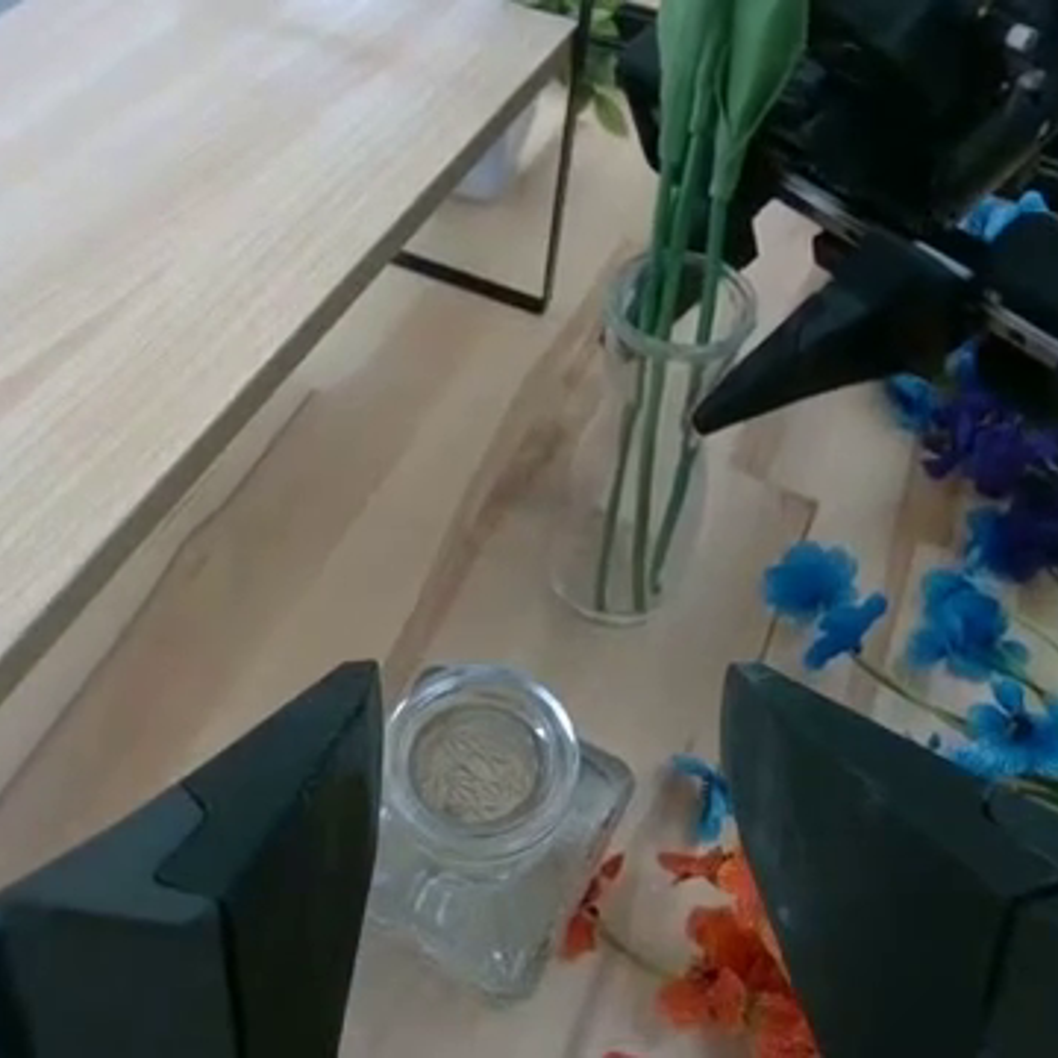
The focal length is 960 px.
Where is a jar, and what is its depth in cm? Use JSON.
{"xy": [504, 794], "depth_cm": 20.9}
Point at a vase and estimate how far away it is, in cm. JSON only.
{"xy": [633, 495], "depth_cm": 33.0}
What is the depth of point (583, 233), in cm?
52.1
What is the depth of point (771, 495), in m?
0.420
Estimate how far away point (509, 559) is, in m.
0.395
